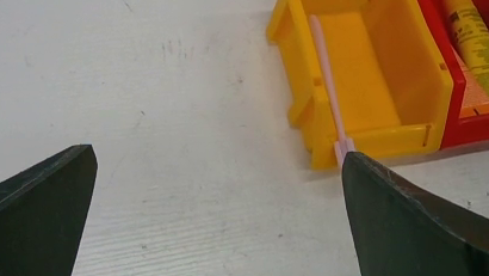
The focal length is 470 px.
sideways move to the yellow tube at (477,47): 24 centimeters right
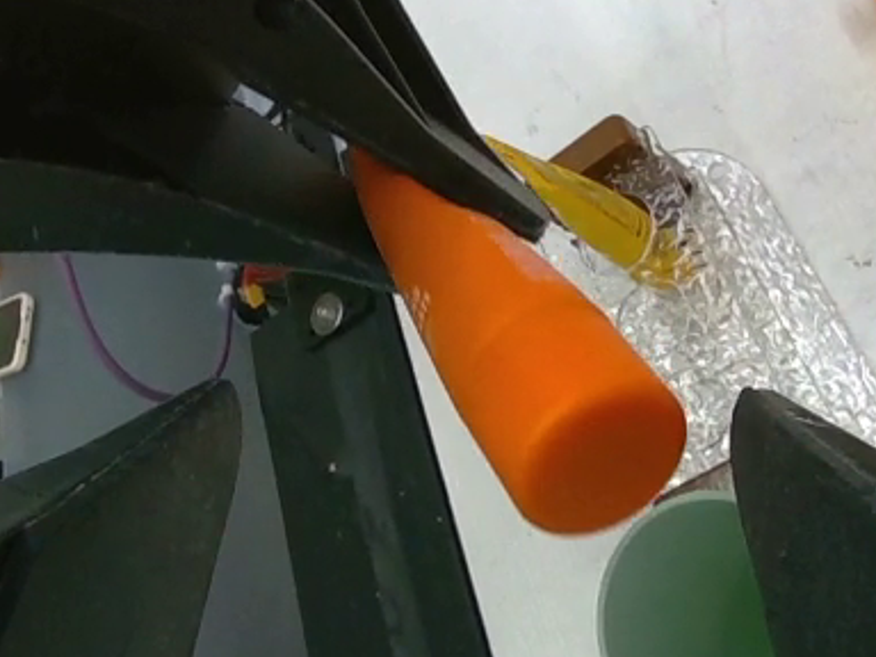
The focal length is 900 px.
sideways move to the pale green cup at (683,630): 7 centimeters right
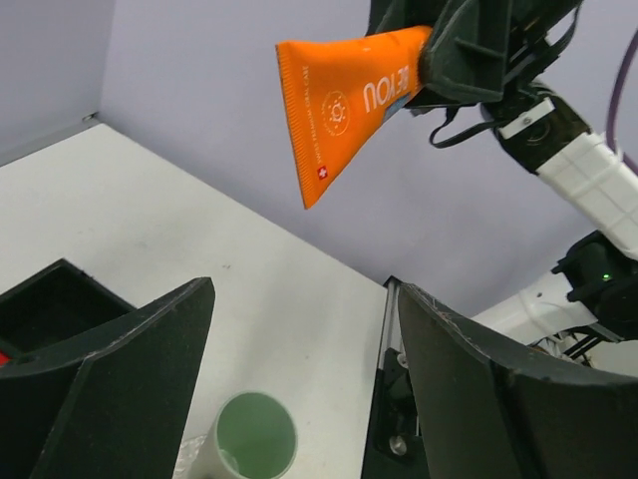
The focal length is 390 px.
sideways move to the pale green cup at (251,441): 7 centimeters left
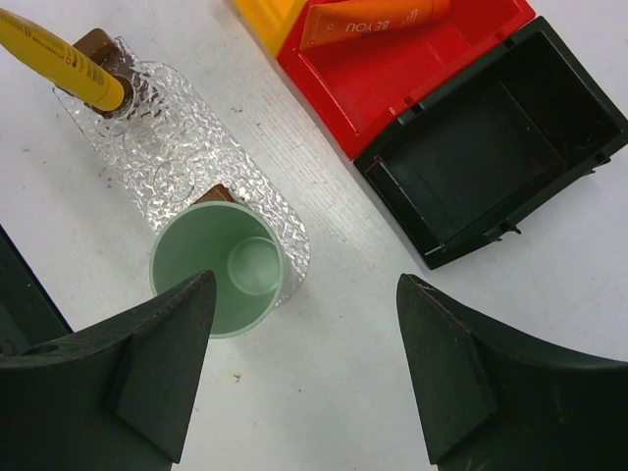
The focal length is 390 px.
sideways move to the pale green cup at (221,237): 7 centimeters left
